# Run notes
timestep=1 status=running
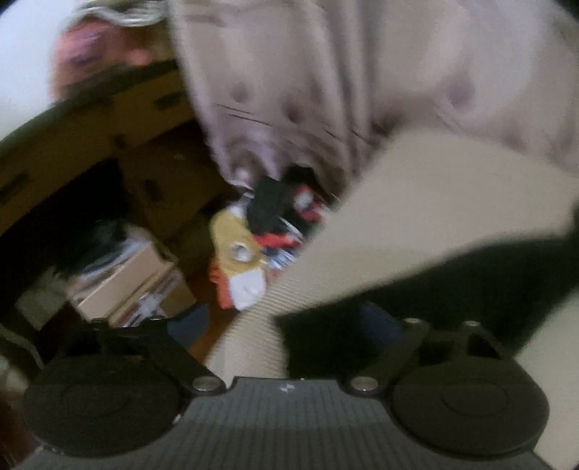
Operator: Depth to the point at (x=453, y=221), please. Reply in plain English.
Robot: Somewhere near 330 mm.
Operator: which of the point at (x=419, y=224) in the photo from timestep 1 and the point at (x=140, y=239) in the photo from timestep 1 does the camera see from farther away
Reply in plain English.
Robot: That's the point at (x=140, y=239) in the photo from timestep 1.
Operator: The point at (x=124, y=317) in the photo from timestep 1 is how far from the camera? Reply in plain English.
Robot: 633 mm or so.
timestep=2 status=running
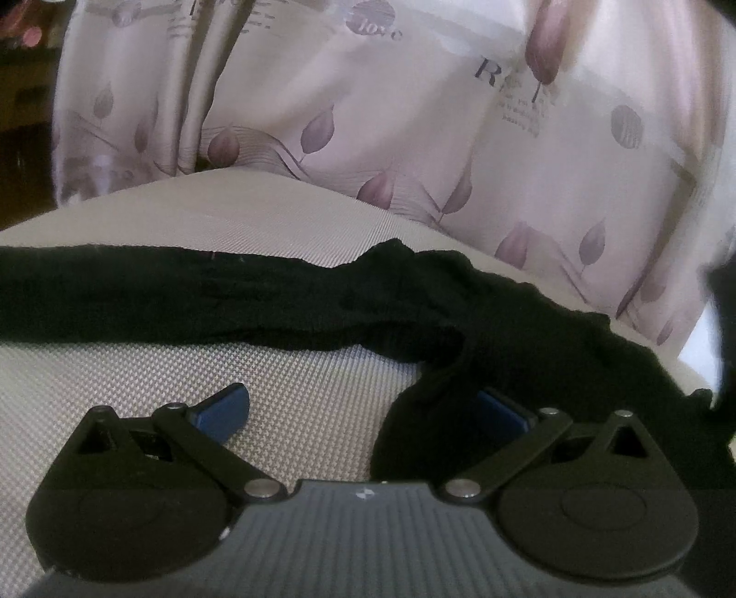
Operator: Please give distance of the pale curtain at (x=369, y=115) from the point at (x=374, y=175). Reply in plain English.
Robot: My estimate is 109 mm.
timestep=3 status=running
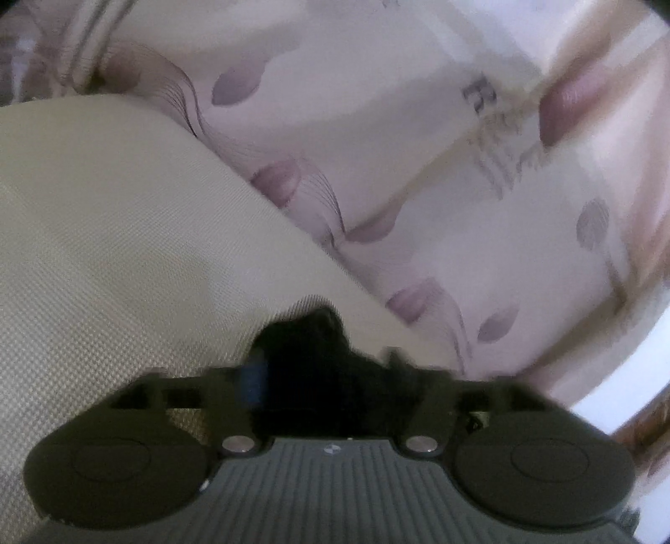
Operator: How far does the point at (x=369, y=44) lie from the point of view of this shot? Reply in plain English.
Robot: Roughly 300 mm.
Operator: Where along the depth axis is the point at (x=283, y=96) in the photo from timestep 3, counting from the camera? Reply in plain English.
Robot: Close to 342 mm.
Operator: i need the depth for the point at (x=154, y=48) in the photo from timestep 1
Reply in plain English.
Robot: About 519 mm.
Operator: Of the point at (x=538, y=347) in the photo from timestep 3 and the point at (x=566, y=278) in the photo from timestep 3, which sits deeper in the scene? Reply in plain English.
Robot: The point at (x=538, y=347) in the photo from timestep 3 is further.
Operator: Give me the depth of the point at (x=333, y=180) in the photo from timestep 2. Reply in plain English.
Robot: It's 588 mm away.
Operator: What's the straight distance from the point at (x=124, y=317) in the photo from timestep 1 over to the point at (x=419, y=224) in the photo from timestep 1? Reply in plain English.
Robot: Estimated: 739 mm.
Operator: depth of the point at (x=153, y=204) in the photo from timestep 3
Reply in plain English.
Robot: Roughly 232 mm.
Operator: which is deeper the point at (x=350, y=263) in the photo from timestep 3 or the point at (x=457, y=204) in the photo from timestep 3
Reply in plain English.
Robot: The point at (x=350, y=263) in the photo from timestep 3 is further.
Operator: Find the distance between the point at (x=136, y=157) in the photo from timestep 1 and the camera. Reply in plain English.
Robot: About 604 mm.
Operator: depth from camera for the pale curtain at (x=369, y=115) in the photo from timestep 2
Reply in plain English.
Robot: Its depth is about 520 mm.
